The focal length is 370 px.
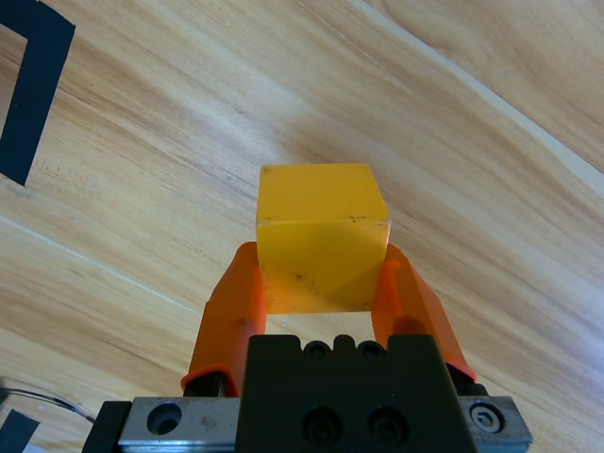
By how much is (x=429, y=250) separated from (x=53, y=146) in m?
0.239

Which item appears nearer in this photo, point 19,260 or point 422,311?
point 422,311

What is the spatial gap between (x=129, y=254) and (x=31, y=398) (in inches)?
6.77

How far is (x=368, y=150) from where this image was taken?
214 mm

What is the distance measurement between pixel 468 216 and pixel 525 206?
0.113 ft

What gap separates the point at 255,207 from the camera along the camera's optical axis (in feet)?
0.754

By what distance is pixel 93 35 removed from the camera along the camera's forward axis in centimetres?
19.2

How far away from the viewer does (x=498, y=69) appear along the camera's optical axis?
19.5 cm

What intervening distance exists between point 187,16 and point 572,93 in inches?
8.25

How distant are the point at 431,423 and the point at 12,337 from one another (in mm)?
323

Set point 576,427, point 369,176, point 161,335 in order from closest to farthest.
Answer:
point 369,176
point 161,335
point 576,427

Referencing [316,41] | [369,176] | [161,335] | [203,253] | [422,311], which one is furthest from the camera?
[161,335]

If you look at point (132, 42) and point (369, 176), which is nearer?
point (369, 176)

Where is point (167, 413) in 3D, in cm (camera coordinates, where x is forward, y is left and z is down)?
(7.9, 2.9, 3.9)

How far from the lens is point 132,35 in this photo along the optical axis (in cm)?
19.2

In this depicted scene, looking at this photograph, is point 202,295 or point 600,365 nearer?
point 202,295

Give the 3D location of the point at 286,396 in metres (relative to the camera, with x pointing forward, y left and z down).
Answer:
(0.069, 0.003, 0.030)

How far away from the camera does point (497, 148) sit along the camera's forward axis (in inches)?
8.35

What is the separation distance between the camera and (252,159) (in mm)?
217

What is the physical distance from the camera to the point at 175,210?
0.760 ft

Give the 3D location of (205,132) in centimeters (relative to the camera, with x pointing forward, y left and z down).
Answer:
(21.1, 5.5, -5.8)

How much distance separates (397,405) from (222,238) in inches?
7.37

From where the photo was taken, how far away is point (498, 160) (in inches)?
8.47
